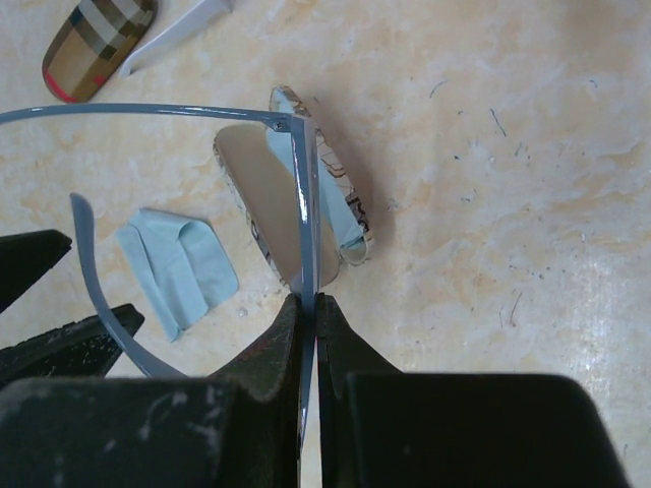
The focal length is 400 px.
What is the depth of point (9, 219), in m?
0.499
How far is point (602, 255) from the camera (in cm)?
27.6
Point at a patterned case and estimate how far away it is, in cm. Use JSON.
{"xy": [100, 33], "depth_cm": 39.9}
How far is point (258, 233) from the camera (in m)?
0.312
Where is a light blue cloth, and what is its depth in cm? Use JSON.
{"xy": [177, 258], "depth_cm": 40.4}
